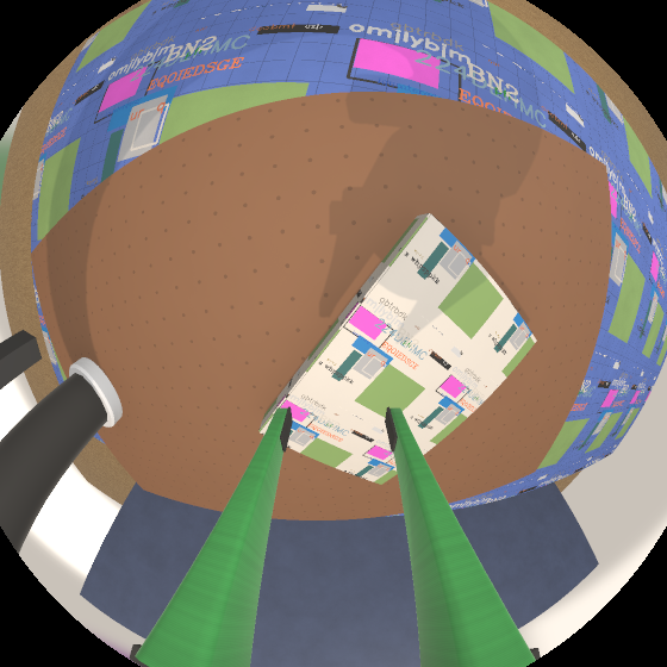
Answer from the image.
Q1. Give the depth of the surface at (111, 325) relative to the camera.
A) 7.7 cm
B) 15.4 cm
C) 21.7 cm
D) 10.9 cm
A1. B

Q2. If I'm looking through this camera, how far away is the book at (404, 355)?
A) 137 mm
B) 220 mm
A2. A

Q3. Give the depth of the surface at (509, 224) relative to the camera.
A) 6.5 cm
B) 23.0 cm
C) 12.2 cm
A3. C

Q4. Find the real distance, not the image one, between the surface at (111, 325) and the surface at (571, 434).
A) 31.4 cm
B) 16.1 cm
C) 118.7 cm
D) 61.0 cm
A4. D

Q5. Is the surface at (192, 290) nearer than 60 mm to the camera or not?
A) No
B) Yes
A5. A

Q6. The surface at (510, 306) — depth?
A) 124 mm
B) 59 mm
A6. A

